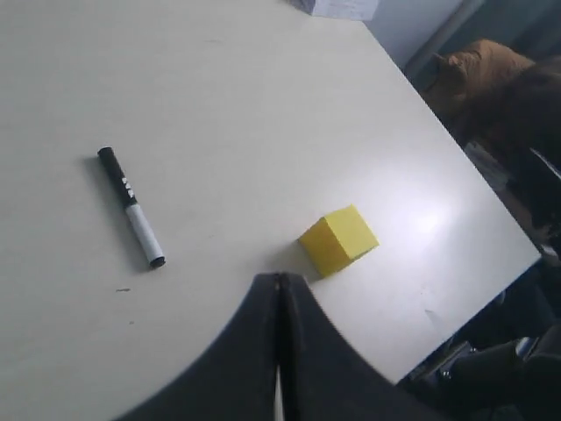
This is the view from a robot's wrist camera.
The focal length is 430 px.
The depth of the spot at pixel (272, 302) is 10 cm.
By my estimate, the spot at pixel (355, 205) is 63 cm from the camera.
From the lens, the spot at pixel (52, 95) is about 50 cm away.
Behind the spot at pixel (248, 218), at a greater camera distance, sits the spot at pixel (477, 293), by 12 cm.
The spot at pixel (512, 13) lies at roughly 148 cm from the camera.
The spot at pixel (450, 47) lies at roughly 164 cm from the camera.
The estimated distance from the spot at pixel (477, 293) to the spot at pixel (248, 218) is 37 cm.
Taking depth into account, the spot at pixel (52, 95) and the spot at pixel (355, 205) are 42 cm apart.
